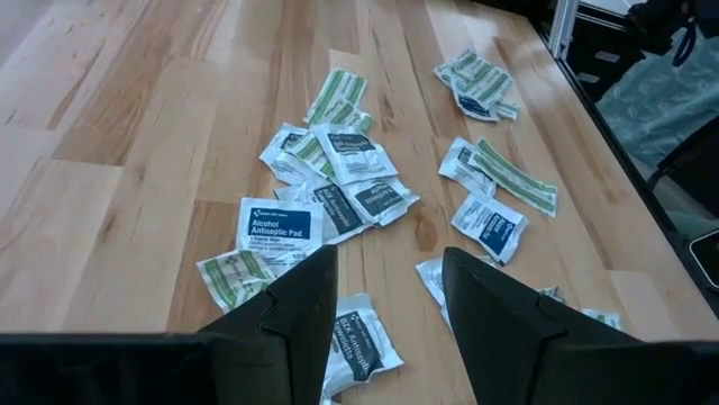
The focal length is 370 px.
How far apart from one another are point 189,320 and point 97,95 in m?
0.175

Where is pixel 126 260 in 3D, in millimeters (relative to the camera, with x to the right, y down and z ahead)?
(-125, 29, 191)

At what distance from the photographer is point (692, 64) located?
1839mm

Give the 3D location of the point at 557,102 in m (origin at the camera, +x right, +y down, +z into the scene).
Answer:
(0.231, -0.120, 0.426)

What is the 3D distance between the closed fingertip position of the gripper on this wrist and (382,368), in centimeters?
10.8

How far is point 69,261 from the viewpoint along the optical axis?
0.600ft

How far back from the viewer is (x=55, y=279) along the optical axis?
0.579 ft

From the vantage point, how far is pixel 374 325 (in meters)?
0.207

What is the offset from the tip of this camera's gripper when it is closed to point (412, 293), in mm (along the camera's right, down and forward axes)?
(22, 36, 118)

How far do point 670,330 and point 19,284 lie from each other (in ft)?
1.350

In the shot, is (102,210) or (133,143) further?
(133,143)

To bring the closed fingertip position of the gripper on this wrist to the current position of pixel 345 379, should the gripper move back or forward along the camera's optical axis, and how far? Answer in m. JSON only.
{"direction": "forward", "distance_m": 0.074}

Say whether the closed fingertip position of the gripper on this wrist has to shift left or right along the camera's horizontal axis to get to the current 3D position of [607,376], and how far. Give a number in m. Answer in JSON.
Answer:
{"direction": "right", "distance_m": 0.021}

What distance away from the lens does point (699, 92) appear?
185.9 cm

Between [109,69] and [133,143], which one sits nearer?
[133,143]

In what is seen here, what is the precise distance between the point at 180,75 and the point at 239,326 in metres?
0.276

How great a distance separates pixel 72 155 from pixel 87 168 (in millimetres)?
13

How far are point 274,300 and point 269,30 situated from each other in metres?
0.339

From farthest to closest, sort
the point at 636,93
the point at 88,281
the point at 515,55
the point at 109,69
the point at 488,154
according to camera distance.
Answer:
1. the point at 636,93
2. the point at 515,55
3. the point at 488,154
4. the point at 109,69
5. the point at 88,281

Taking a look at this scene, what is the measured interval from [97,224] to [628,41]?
766 mm

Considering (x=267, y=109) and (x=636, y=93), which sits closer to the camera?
(x=267, y=109)

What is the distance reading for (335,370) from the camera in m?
0.184

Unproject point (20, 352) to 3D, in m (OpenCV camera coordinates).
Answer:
(-0.032, 0.014, 0.034)

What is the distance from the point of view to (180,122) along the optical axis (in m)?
0.253

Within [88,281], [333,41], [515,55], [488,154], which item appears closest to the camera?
[88,281]

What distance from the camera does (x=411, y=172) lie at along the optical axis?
289 mm

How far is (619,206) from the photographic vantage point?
0.344 metres
